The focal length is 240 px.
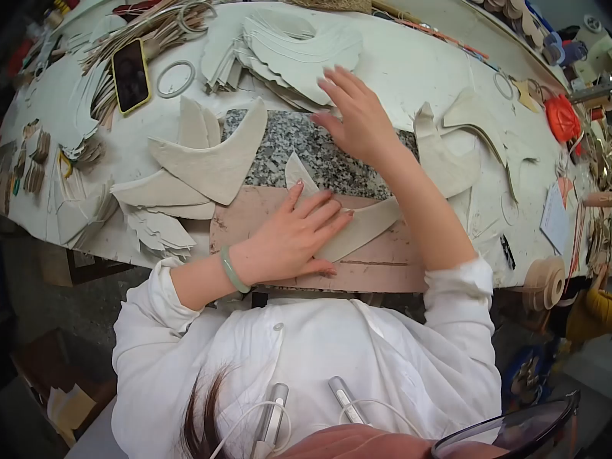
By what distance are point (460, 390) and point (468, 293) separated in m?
0.122

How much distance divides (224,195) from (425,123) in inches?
13.40

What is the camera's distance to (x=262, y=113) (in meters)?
0.325

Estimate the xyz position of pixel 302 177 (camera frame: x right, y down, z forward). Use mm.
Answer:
(-5, -77, 346)

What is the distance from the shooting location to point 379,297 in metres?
0.492

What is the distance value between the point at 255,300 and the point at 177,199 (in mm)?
201

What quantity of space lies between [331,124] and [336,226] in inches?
5.44

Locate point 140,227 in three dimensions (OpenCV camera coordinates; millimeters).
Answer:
(-266, -4, 312)

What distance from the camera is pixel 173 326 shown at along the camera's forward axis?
0.822 ft

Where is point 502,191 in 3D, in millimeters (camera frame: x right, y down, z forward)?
(460, -89, 407)

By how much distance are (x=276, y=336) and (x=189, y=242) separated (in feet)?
0.673

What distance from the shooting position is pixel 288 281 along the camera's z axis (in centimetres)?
35.4

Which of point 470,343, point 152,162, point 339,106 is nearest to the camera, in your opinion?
point 470,343

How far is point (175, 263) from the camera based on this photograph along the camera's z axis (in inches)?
11.55

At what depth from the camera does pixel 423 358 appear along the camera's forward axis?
7.75 inches

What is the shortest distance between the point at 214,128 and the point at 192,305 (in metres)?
0.256

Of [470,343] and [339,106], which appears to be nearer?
[470,343]

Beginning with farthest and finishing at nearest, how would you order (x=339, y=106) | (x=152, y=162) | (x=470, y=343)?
1. (x=152, y=162)
2. (x=339, y=106)
3. (x=470, y=343)

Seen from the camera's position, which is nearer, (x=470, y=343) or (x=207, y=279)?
(x=470, y=343)

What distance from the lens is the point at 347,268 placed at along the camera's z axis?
1.176 feet

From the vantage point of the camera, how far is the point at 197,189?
32.2cm

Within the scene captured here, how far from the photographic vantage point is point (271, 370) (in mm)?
192

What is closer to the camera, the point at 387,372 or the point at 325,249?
the point at 387,372
